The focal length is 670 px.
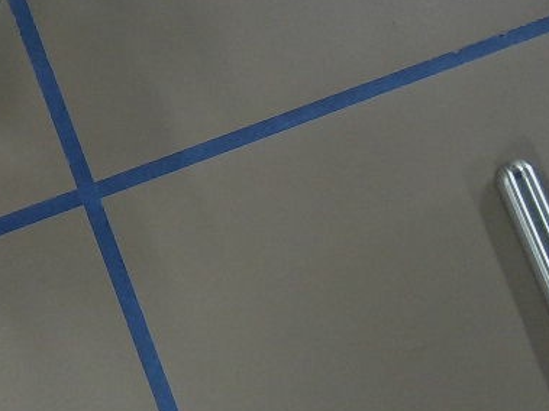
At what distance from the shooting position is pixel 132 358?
386 millimetres

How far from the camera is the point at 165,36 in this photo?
401mm

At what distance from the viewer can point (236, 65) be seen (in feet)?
1.321

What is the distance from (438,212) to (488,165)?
0.141 feet

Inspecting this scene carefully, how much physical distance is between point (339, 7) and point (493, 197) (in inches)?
5.85

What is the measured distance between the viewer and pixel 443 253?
0.401m

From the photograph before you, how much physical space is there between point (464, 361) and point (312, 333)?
9.1cm

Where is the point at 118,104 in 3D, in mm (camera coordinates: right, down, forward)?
(-92, -59, 397)

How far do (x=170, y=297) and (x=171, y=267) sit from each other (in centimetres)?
1.7

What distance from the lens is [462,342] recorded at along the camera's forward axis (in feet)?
1.303

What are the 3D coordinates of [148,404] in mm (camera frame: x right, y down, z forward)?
(-71, 113, 385)

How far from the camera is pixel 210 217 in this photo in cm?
39.5

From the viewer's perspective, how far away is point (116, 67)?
1.308ft

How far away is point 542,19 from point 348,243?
18.7cm

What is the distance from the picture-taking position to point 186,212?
39.5 cm

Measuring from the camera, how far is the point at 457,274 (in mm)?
400

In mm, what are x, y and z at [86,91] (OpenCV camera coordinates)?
(-110, -67, 397)

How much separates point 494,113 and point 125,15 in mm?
231
